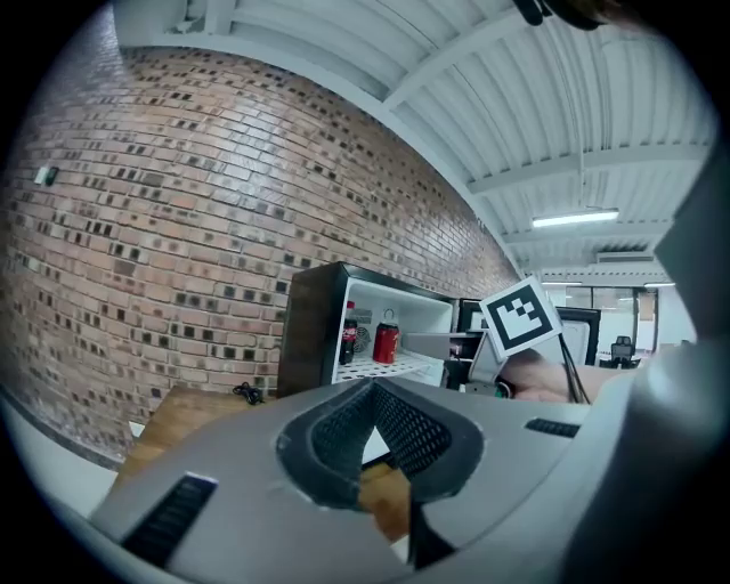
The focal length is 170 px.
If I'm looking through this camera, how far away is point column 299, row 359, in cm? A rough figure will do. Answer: 35 centimeters.
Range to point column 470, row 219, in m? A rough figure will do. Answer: 1.76 meters.
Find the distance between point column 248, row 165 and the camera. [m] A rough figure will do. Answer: 0.56 meters.
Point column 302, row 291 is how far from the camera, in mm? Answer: 413 millimeters.
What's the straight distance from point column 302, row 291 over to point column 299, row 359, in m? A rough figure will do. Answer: 0.16 meters.
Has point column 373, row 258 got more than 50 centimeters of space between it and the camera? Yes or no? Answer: Yes.
